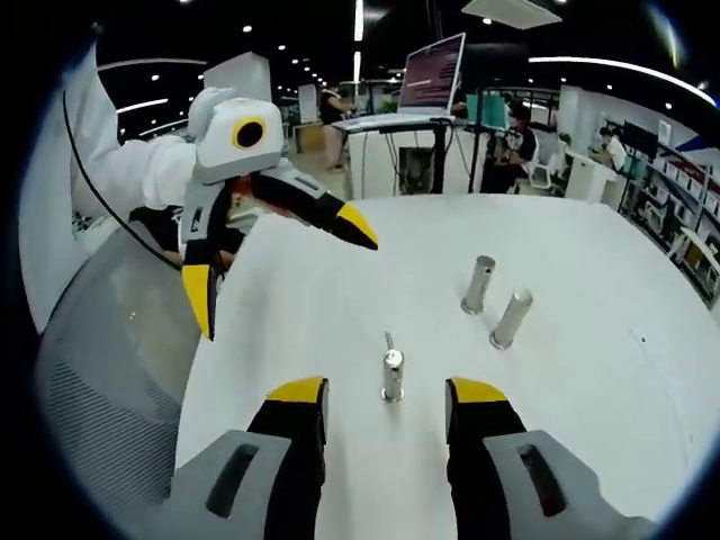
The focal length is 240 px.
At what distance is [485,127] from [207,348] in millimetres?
1905

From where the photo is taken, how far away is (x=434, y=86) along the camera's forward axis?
0.456 meters

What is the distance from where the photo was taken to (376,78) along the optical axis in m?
3.790

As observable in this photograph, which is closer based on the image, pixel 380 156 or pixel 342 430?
pixel 342 430

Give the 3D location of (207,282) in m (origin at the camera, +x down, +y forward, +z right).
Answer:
(0.004, 0.121, -0.104)

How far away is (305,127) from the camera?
4.098m

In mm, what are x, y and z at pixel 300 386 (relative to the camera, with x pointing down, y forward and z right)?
(49, 94, -33)

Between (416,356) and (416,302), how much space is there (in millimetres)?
71

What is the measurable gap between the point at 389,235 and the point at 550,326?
10.78 inches

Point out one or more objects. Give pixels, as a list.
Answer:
- lit computer monitor (431, 73)
- white desk (387, 146)

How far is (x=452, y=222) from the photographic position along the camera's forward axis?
0.411 m

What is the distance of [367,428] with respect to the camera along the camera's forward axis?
0.161 metres

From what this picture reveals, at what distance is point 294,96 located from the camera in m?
3.751

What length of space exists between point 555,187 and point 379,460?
3725 mm

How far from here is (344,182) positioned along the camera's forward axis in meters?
2.965

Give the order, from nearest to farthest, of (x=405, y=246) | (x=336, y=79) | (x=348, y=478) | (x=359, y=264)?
(x=348, y=478) → (x=359, y=264) → (x=405, y=246) → (x=336, y=79)

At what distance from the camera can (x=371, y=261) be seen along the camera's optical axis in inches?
12.98
